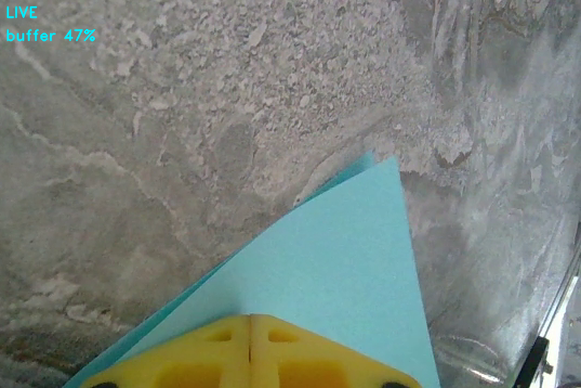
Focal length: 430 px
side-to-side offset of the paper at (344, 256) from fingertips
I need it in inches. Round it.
Right 1 inch.
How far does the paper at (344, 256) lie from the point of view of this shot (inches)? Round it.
5 inches.
